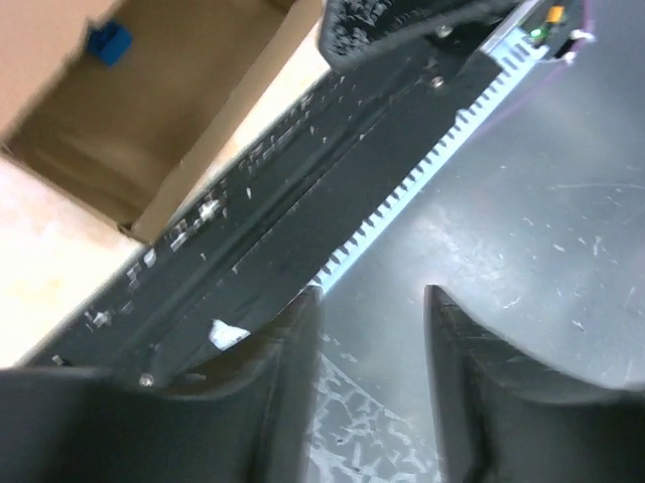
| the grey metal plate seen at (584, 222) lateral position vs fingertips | Right 7.4 in |
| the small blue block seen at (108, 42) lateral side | Left |
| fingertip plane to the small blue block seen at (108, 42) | 11.0 in |
